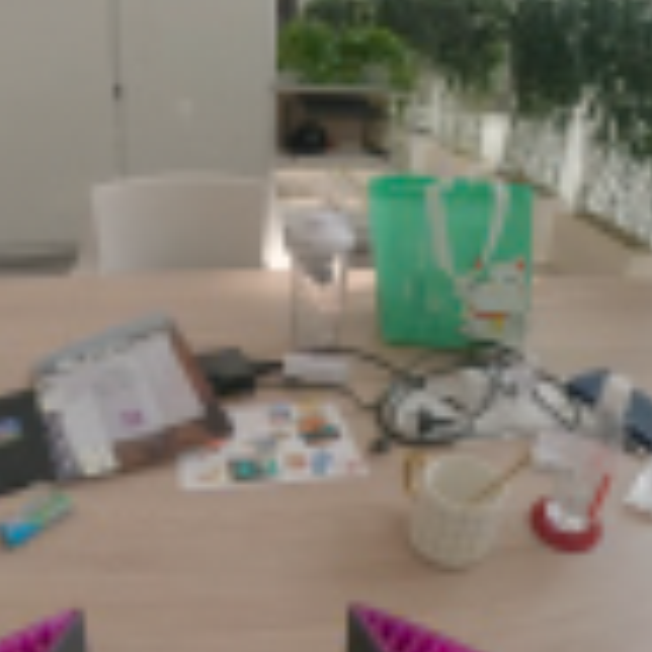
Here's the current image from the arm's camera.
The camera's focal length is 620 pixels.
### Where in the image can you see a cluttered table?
(138, 641)

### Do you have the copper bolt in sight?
Nope

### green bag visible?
Yep

